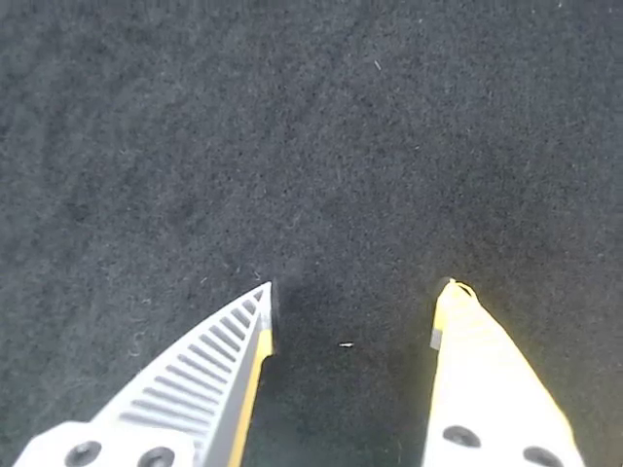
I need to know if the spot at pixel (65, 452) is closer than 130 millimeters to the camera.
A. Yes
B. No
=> A.
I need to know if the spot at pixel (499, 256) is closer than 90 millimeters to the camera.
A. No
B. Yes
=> A.
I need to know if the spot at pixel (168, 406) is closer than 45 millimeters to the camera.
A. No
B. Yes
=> A.
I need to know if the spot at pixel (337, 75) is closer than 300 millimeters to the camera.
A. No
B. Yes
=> B.
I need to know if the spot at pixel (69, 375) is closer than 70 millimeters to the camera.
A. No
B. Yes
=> A.
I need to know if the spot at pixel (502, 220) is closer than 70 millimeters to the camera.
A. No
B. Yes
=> A.
